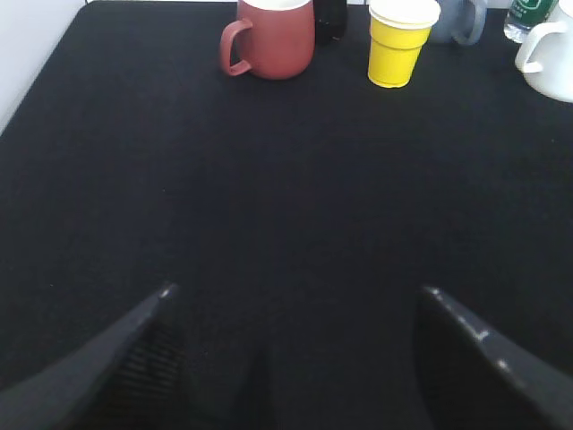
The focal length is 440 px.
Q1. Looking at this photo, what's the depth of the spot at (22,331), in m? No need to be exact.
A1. 0.30 meters

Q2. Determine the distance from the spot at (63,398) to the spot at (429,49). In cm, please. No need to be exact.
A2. 57 centimeters

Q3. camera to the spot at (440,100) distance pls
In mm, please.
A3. 477 millimeters

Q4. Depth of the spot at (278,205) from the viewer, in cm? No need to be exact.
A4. 37 centimeters

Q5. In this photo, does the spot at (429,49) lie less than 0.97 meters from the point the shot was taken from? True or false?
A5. true

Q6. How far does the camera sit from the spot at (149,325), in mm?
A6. 87 millimeters

